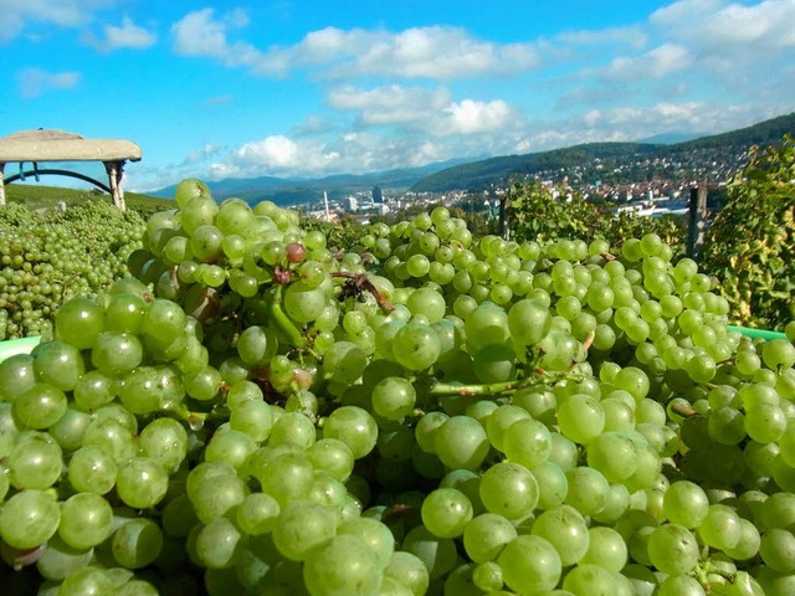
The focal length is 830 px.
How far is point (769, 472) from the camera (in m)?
0.266
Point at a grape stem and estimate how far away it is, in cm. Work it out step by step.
Pixel: (499, 385)
Edges: (430, 392), (581, 376)
Size in the image = sqrt((581 - 430)^2 + (392 - 376)^2) = 152 px
Actual size ≈ 4.8 cm
Distance = focal length * actual size / size in the image = 830 * 4.8 / 152 = 26.2 cm
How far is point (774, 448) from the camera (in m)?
0.265
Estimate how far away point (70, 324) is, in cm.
25.6
